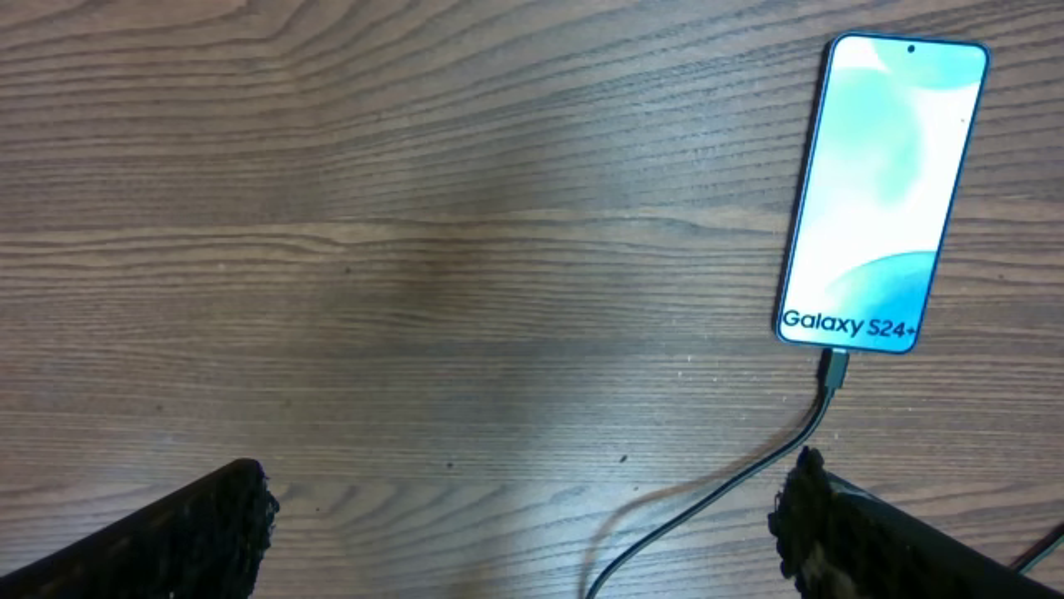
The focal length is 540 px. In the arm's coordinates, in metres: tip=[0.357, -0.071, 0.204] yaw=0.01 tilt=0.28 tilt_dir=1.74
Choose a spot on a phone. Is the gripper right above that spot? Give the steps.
Phone: at (903, 82)
Going straight down, the gripper lands at: (550, 294)
Error right in the picture ≈ 0.173 m
Error up in the picture ≈ 0.111 m
Picture right, in the arm's axes = (cos(yaw), sin(yaw)) = (cos(0.01), sin(0.01)) = (1.000, 0.010)
Picture up, in the arm's axes = (-sin(yaw), cos(yaw)) = (-0.010, 1.000)
Move = error right × picture right + error up × picture up = 0.173 × (1.000, 0.010) + 0.111 × (-0.010, 1.000) = (0.172, 0.113) m
New position = tip + move = (0.357, -0.071) + (0.172, 0.113) = (0.529, 0.042) m
Distance to move = √(0.172² + 0.113²) = 0.206 m
Lined up (within 0.02 m)? 0.206 ≥ 0.02, so no
